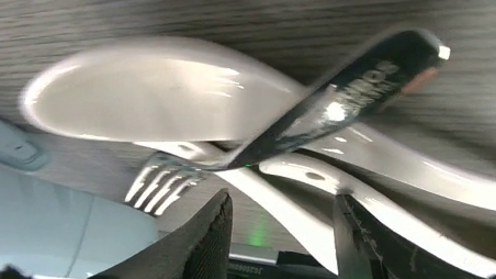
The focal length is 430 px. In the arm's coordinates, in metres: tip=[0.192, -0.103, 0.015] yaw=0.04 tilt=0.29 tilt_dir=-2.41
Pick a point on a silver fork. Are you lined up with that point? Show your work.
Silver fork: at (162, 180)
Where the gripper would land: (290, 181)
Offset right in the image ≈ -0.060 m
Offset up in the image ≈ -0.038 m
Image right, in the arm's axes = (cos(yaw), sin(yaw)) = (cos(0.04), sin(0.04)) = (0.999, 0.040)
Image up, in the arm's axes = (-sin(yaw), cos(yaw)) = (-0.040, 0.999)
Move = offset right × image right + offset up × image up = -0.060 × (0.999, 0.040) + (-0.038) × (-0.040, 0.999) = (-0.058, -0.040) m
New position = tip + move = (0.192, -0.103) + (-0.058, -0.040) = (0.134, -0.143) m
Length of the move = √((-0.058)² + (-0.040)²) = 0.070 m
Lined up (within 0.02 m)? 0.070 ≥ 0.02, so no
